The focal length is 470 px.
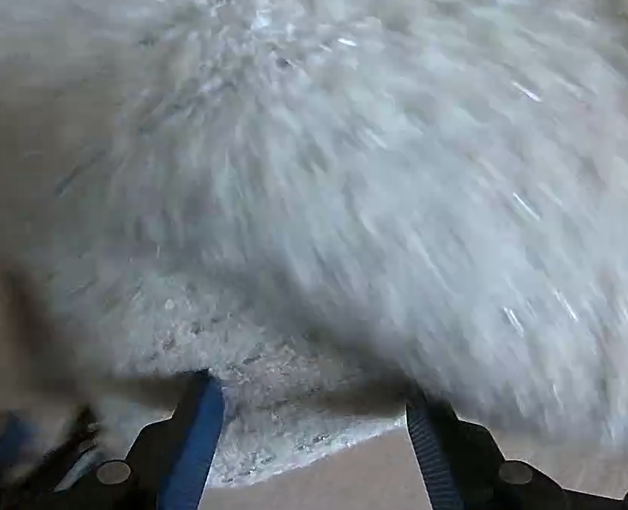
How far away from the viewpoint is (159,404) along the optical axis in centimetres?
10.9

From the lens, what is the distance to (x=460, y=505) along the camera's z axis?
67 millimetres

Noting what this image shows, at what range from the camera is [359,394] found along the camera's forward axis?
103 millimetres

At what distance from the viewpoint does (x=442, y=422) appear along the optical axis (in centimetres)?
9.1

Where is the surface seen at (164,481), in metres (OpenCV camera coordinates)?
(-0.026, 0.039, 0.071)

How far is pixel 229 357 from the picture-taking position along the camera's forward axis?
105 mm

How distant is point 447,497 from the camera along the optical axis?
74 millimetres

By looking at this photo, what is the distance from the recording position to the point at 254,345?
0.340 ft

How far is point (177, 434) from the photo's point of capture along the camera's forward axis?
86 millimetres

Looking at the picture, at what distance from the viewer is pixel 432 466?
86 millimetres
